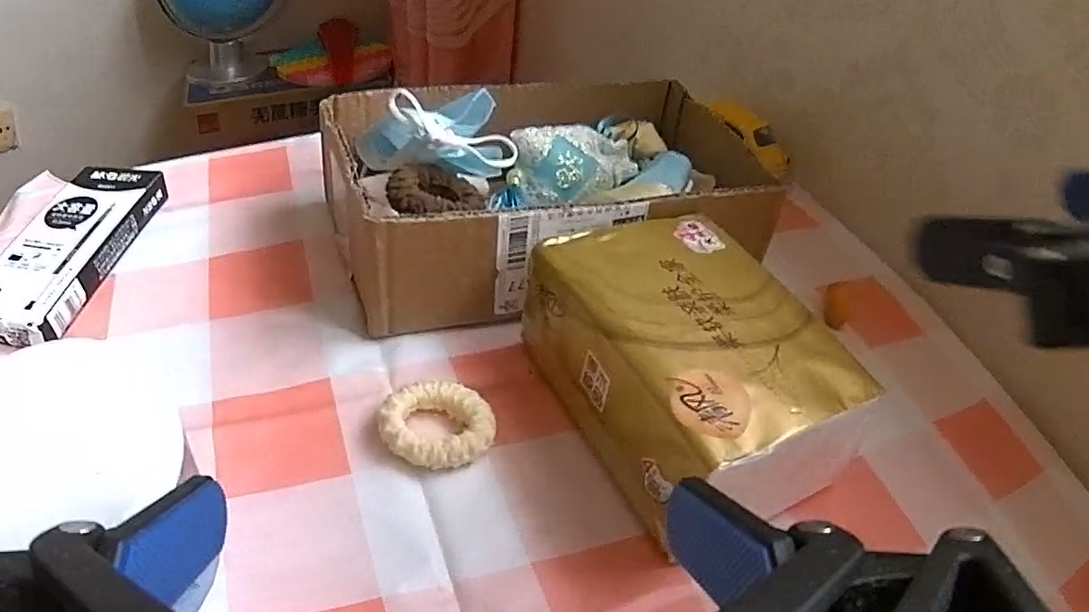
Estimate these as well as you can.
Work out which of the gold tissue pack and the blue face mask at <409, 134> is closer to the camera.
gold tissue pack

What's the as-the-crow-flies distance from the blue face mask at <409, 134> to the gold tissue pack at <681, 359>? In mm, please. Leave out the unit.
170

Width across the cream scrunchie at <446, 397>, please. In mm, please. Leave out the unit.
47

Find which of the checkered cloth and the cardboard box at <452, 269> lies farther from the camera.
cardboard box

